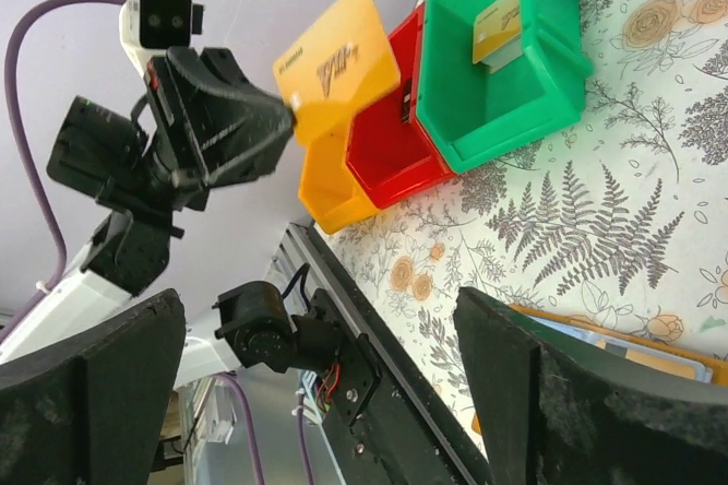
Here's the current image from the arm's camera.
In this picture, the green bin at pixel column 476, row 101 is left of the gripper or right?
Relative to the gripper, the green bin is on the right.
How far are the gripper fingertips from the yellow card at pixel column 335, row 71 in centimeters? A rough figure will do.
The separation between the fingertips and the yellow card at pixel column 335, row 71 measures 15 centimeters.
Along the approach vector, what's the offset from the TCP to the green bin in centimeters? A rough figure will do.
Depth-wise, along the approach, the green bin lies in front of the fingers by 31 centimeters.
